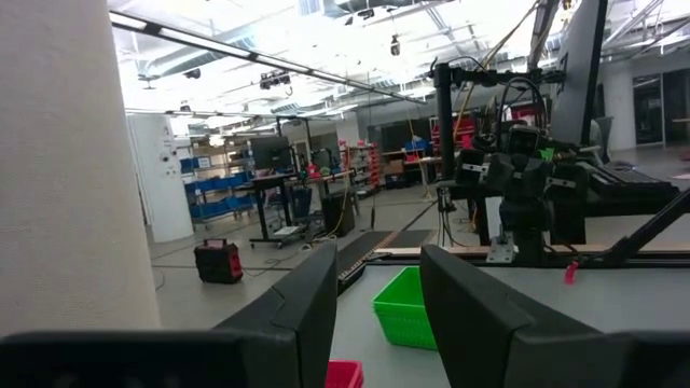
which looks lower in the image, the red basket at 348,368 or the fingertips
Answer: the red basket at 348,368
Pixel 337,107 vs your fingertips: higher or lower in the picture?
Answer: higher
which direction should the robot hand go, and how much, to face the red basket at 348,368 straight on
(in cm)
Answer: left by 1.0 and down by 22.9
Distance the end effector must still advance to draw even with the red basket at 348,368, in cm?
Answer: 17.7
